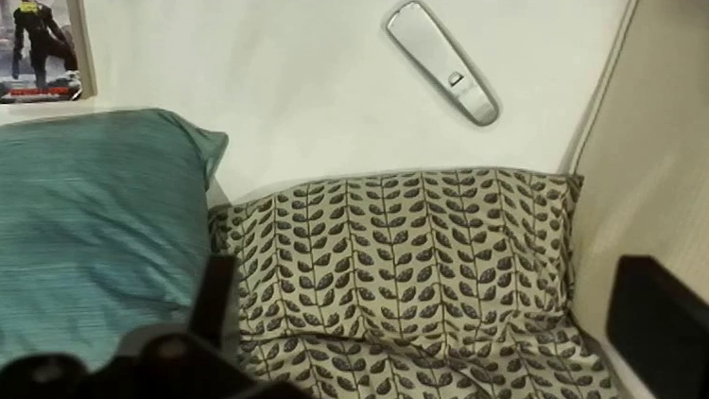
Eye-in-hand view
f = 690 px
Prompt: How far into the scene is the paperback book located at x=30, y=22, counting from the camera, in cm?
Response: 77.4 cm

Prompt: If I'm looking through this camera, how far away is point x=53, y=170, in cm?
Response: 73.3 cm

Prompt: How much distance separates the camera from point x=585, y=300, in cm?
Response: 79.6 cm

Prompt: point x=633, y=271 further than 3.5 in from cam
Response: Yes

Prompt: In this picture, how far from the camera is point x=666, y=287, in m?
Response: 0.144 m

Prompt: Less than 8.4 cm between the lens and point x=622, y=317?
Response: No

